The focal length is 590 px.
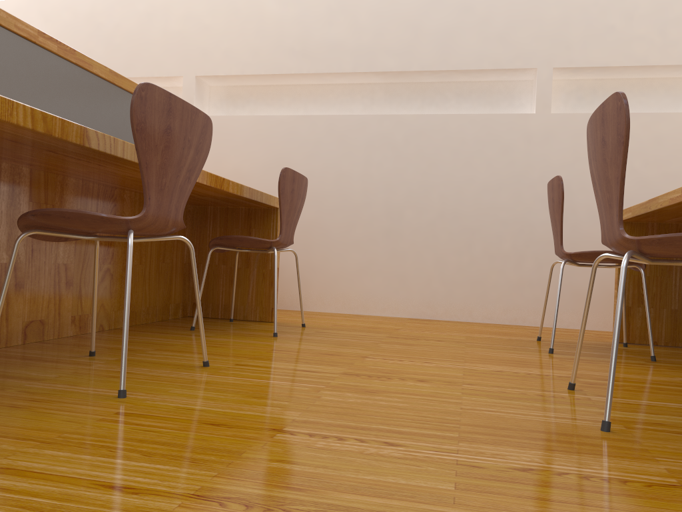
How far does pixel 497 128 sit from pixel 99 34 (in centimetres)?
270

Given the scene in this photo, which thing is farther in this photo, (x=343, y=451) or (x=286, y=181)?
(x=286, y=181)

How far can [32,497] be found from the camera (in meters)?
0.73

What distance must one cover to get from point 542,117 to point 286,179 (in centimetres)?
172

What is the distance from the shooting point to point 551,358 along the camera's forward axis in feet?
6.97

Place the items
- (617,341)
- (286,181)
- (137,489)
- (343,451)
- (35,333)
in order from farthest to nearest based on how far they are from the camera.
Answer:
1. (286,181)
2. (35,333)
3. (617,341)
4. (343,451)
5. (137,489)

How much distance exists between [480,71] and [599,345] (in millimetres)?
1751

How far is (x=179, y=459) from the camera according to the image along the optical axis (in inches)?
35.0

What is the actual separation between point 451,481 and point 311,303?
279cm

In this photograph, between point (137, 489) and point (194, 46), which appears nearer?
point (137, 489)

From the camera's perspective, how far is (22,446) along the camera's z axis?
0.91 metres

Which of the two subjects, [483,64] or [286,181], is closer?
[286,181]

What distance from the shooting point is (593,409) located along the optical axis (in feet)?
4.45

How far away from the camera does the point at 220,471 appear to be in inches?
33.3

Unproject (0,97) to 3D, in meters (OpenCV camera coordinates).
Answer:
(-0.67, -0.31, 1.17)

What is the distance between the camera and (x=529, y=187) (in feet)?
11.0

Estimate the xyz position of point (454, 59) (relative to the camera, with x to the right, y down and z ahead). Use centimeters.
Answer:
(67, -115, 347)

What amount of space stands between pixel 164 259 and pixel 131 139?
55 cm

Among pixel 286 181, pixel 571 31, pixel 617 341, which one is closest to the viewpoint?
pixel 617 341

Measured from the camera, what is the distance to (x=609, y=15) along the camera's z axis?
3.29 m

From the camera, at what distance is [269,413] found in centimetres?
118

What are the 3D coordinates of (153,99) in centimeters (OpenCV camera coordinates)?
(-42, -35, 132)

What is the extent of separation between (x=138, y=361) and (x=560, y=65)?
282cm
